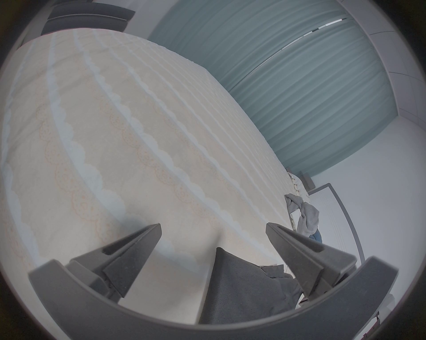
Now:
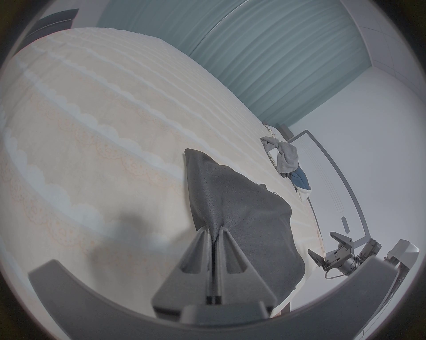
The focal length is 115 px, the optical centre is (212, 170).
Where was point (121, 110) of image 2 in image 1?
[158, 187]
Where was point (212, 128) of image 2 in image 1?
[248, 200]
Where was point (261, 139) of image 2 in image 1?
[285, 196]
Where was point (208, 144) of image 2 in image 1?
[241, 226]
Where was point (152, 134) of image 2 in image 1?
[190, 225]
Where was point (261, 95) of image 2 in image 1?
[291, 142]
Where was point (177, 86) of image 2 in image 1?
[220, 139]
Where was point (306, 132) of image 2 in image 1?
[328, 185]
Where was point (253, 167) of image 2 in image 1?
hidden
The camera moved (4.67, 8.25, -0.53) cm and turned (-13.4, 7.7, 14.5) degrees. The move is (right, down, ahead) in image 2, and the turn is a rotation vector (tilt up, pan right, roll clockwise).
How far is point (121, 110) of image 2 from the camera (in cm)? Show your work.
Same point in image 1: (158, 187)
Lens distortion: too large to triangulate
Estimated depth ≈ 11.0 cm
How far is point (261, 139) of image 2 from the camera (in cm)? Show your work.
Same point in image 1: (285, 196)
Lens distortion: too large to triangulate
Estimated depth ≈ 58.4 cm
